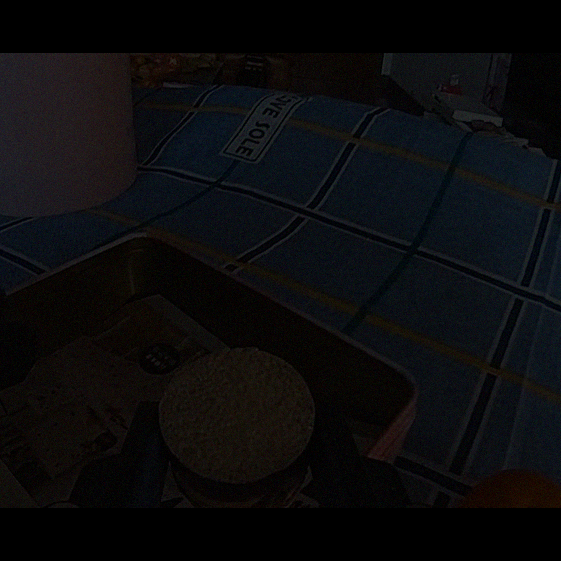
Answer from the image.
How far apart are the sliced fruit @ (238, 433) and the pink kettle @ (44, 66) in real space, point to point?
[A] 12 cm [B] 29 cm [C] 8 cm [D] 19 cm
B
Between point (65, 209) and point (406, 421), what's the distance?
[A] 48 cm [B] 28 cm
B
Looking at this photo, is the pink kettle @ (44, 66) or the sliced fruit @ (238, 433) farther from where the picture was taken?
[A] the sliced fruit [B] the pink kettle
B
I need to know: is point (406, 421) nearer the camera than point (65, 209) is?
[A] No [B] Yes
B
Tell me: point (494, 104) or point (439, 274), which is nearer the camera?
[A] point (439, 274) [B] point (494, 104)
A
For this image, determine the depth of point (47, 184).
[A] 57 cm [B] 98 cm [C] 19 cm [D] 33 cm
D
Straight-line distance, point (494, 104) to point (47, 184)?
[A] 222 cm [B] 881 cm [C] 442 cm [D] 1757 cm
A
